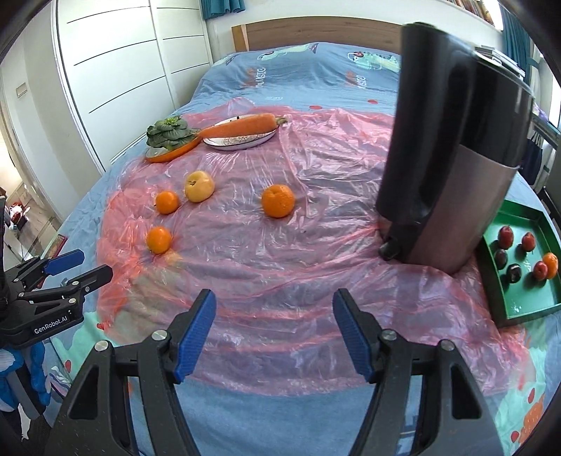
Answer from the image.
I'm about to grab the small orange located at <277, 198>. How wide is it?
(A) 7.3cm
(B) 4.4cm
(B)
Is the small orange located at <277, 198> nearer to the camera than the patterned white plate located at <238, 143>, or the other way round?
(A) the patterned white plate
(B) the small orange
(B)
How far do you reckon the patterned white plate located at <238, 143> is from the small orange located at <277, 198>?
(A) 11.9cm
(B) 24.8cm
(B)
